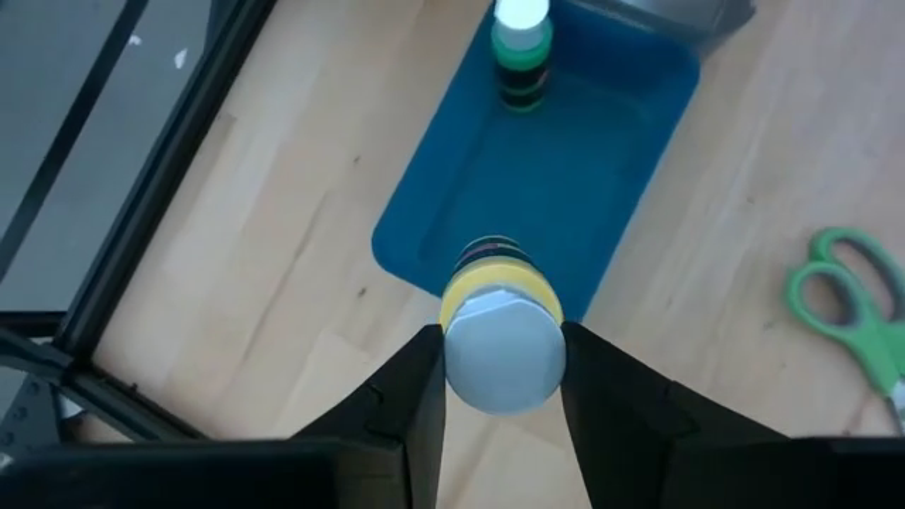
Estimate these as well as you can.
Report the depth value at the green bottle located at (523, 27).

~22.8 cm.

will need to grip the white cap located at (504, 345), how wide is it

~2.4 cm.

The white cap located at (504, 345) — depth?

~9.2 cm.

